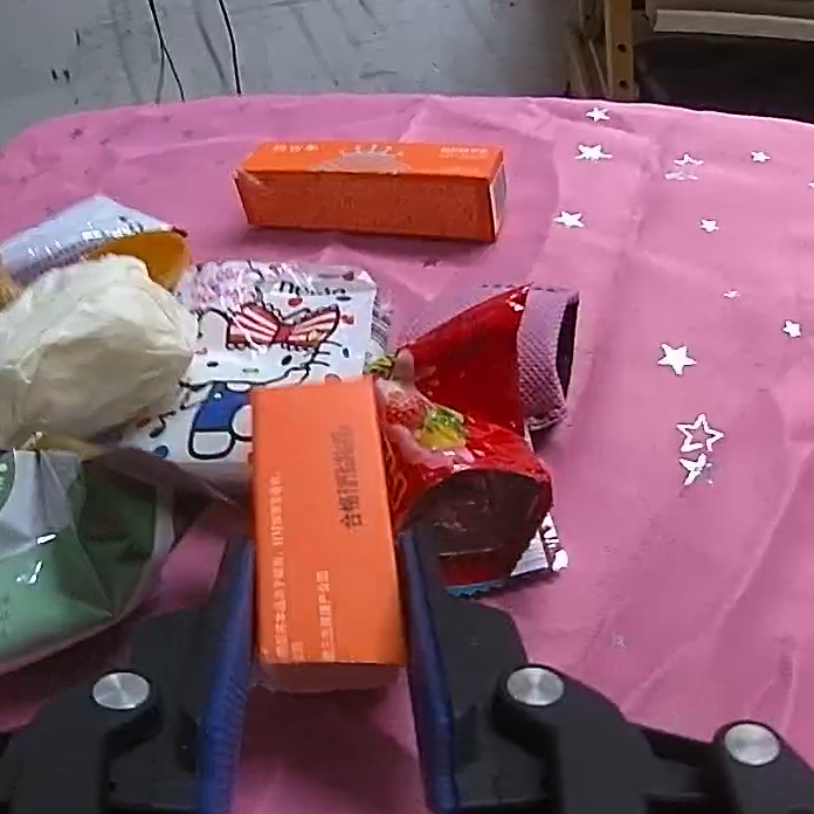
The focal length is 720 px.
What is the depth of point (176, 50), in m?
1.517
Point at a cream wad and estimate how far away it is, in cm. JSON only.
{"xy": [82, 365], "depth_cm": 14.9}
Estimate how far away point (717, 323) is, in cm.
17.9
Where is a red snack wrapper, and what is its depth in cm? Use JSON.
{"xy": [462, 447], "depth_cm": 13.3}
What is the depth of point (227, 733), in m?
0.081
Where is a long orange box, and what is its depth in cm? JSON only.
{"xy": [371, 190], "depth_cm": 23.3}
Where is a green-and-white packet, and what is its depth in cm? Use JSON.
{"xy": [41, 552], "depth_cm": 12.9}
